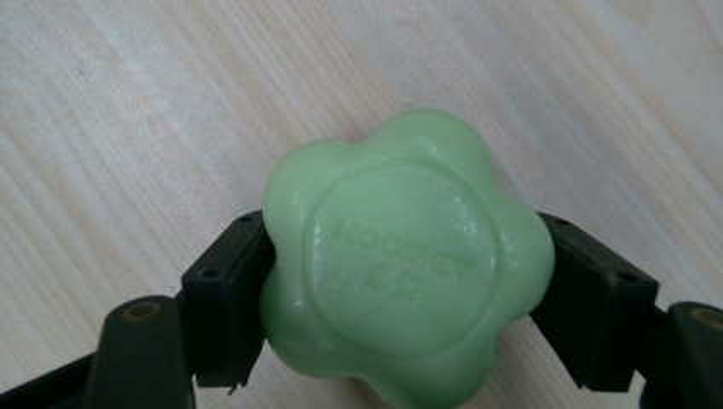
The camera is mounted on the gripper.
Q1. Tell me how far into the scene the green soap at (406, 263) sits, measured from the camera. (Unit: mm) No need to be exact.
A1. 69

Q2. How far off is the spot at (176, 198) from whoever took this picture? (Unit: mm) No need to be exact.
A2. 108

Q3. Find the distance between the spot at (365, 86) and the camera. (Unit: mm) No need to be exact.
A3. 108

